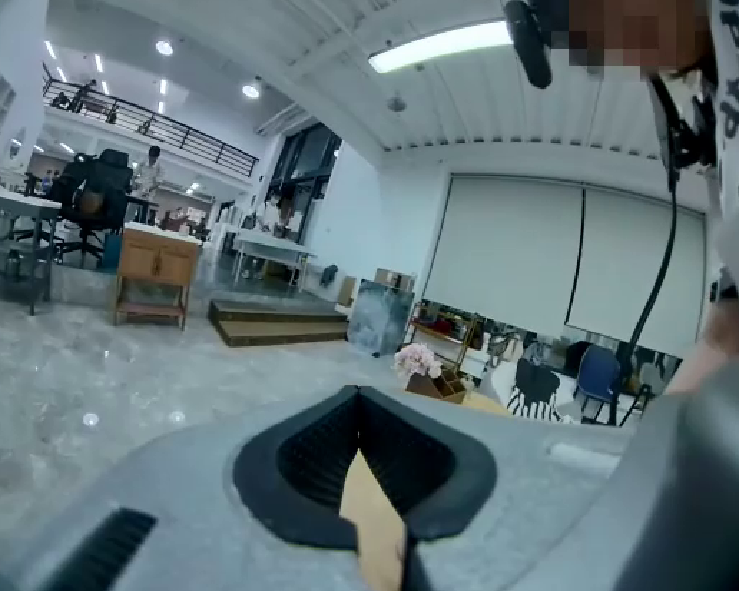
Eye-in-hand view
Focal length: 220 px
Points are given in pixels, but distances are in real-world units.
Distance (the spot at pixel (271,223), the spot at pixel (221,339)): 2.4 metres
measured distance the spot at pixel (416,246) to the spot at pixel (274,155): 4.3 metres
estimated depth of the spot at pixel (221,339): 1.6 metres
